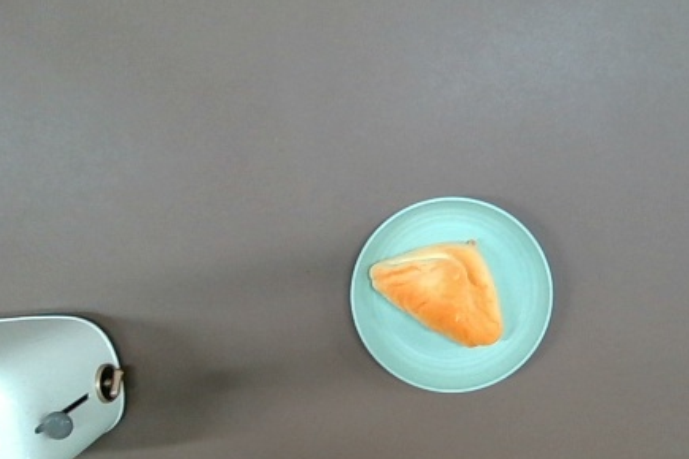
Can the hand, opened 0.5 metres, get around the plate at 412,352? yes
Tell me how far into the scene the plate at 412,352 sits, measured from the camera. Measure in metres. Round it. 0.63
